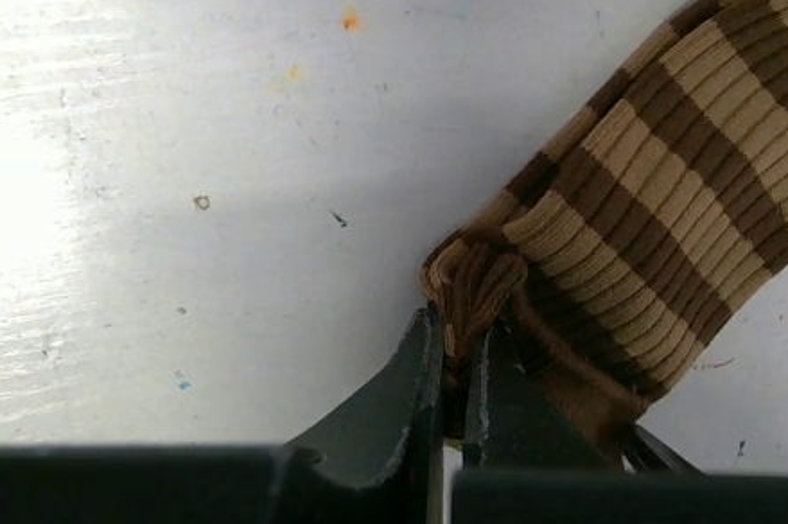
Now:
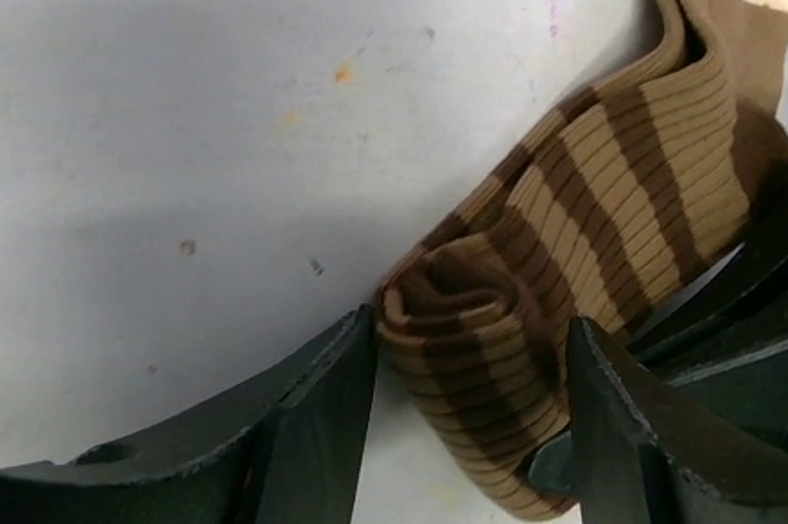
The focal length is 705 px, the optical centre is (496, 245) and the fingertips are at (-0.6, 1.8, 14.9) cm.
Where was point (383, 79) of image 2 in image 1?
[401, 23]
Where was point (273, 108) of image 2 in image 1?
[275, 63]
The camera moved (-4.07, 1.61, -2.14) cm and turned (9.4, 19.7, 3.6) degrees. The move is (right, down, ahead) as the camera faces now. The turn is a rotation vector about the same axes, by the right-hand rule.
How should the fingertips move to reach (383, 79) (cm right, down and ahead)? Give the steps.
Match in image 1: (401, 23)
Lens distortion: small
With the camera's turn undone = (401, 23) rotated by (-9.4, -19.7, -3.6) degrees = (128, 143)
Disparity in x = 128 - 383 = -255 px
Pixels from centre = 128 - 496 = -368 px
Depth = (focal length · move right - pixels from centre · move ahead) / disparity = (705 · (-4.07) - (-368) · (-2.14)) / (-255) = (-2869.35 - 787.52) / (-255) = -3656.87 / (-255) = 14.3 cm
Right of the camera = (x - centre x) · depth / focal length = (383 - 496) · 14.3 / 705 = -2.3 cm
Down from the camera = (y - centre y) · depth / focal length = (79 - 245) · 14.3 / 705 = -3.4 cm
From the fingertips = (right, down, depth) - fingertips = (-2.3, -3.4, 14.3) - (-0.6, 1.8, 14.9) = (-1.7, -5.2, -0.6) cm
Between the fingers? no
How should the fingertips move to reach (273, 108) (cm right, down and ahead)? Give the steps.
Match in image 1: (275, 63)
Lens distortion: small
With the camera's turn undone = (275, 63) rotated by (-9.4, -19.7, -3.6) degrees = (-35, 185)
Disparity in x = -35 - 273 = -308 px
Pixels from centre = -35 - 496 = -531 px
Depth = (focal length · move right - pixels from centre · move ahead) / disparity = (705 · (-4.07) - (-531) · (-2.14)) / (-308) = (-2869.35 - 1136.34) / (-308) = -4005.69 / (-308) = 13.0 cm
Right of the camera = (x - centre x) · depth / focal length = (273 - 496) · 13.0 / 705 = -4.1 cm
Down from the camera = (y - centre y) · depth / focal length = (108 - 245) · 13.0 / 705 = -2.5 cm
From the fingertips = (right, down, depth) - fingertips = (-4.1, -2.5, 13.0) - (-0.6, 1.8, 14.9) = (-3.5, -4.3, -1.9) cm
Between the fingers? no
